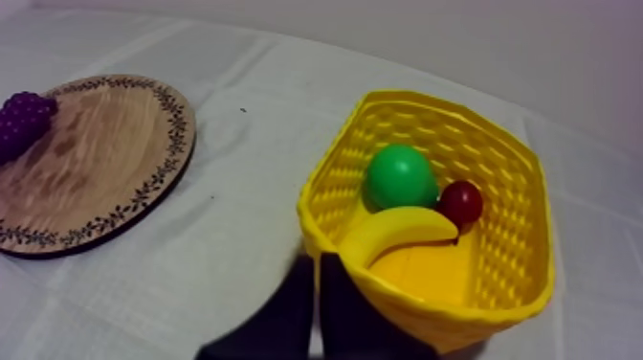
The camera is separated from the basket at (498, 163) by 34.3 cm.
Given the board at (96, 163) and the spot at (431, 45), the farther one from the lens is the spot at (431, 45).
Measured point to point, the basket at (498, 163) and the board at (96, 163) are 42.4 cm apart.
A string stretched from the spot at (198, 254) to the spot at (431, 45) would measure 50.5 cm.
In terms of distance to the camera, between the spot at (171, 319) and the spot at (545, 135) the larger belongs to the spot at (545, 135).
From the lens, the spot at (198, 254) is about 30.2 cm away.
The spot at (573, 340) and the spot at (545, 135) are 38.0 cm apart.
